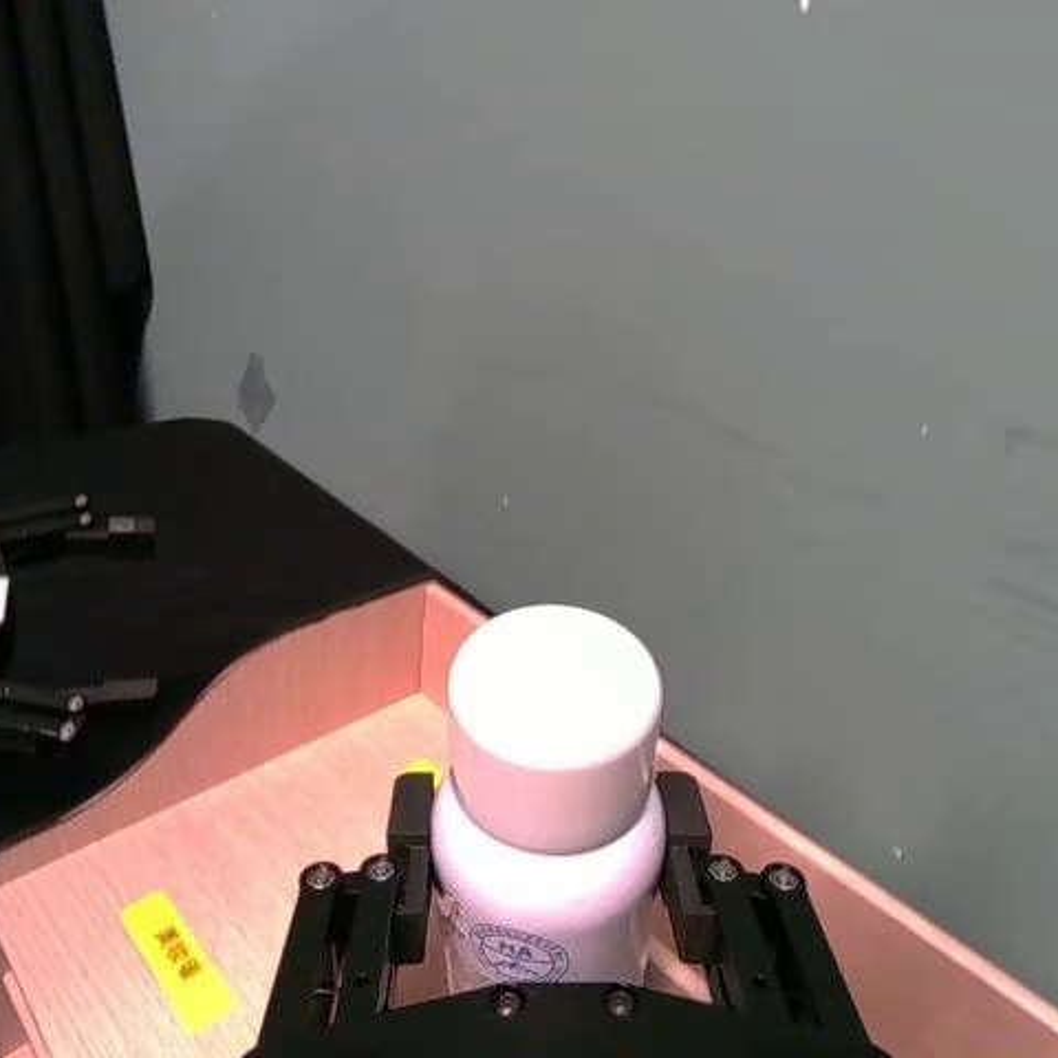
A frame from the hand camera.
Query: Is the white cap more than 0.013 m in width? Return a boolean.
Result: true
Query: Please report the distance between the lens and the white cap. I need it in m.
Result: approximately 0.134 m
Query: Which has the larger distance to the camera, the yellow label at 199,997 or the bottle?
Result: the yellow label
